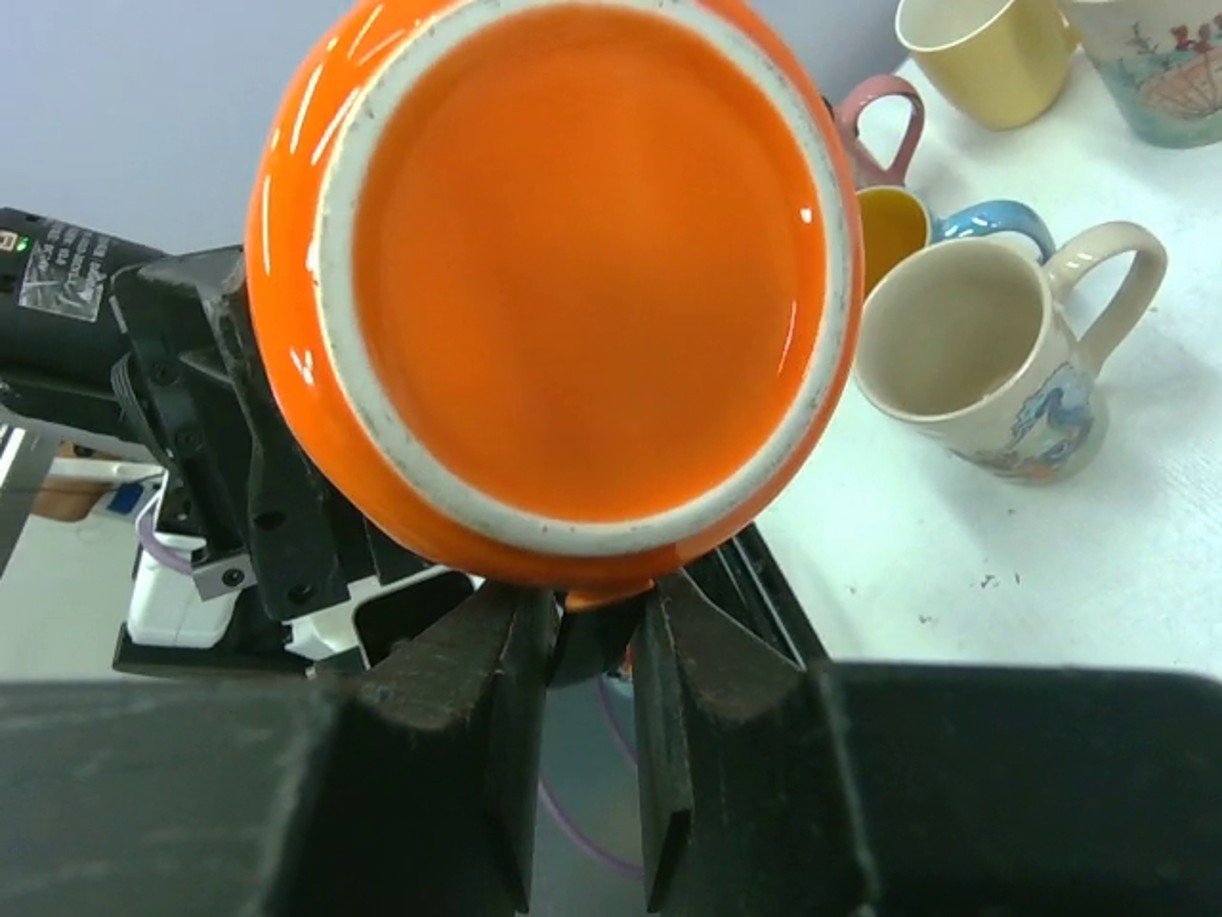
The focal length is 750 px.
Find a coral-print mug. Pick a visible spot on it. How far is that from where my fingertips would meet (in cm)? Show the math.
Where the fingertips would meet: pixel (592, 550), depth ≈ 14.9 cm
Coral-print mug: pixel (558, 358), depth ≈ 10.0 cm
Forward = object depth − fingertip depth = 10.0 − 14.9 = -4.9 cm
Right of the fingertips ≈ -0.4 cm
Down from the fingertips ≈ -3.2 cm
Total distance = √(forward² + right² + down²) = √((-4.9)² + (-0.4)² + (-3.2)²) = 5.9 cm
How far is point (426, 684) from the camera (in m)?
0.076
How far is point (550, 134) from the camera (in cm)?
9.5
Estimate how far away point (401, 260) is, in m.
0.094
